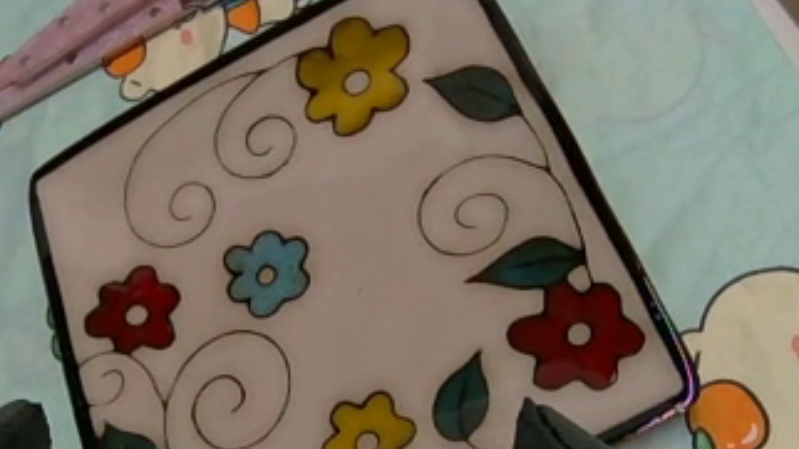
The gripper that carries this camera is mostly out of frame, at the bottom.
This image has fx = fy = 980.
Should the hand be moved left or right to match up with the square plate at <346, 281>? I'd say right.
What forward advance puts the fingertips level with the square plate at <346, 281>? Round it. Still 0.16 metres.
